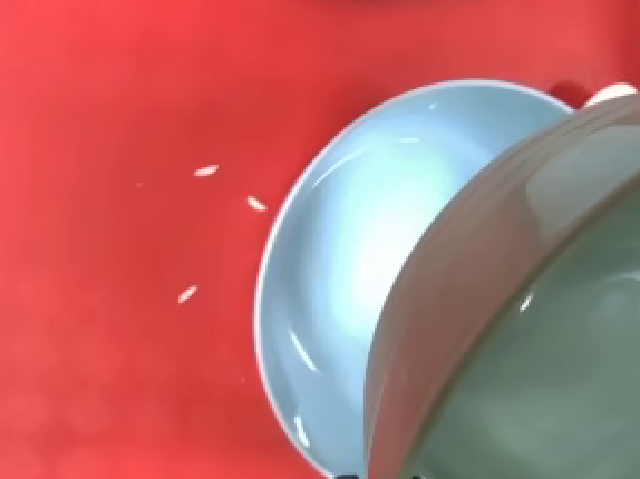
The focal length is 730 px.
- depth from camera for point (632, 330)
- 13.8 cm
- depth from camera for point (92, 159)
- 20.5 cm
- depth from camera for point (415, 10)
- 22.3 cm
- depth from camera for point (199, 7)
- 20.6 cm
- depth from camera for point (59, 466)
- 21.5 cm
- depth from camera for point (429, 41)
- 22.6 cm
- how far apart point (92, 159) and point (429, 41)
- 10.7 cm
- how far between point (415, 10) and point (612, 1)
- 7.4 cm
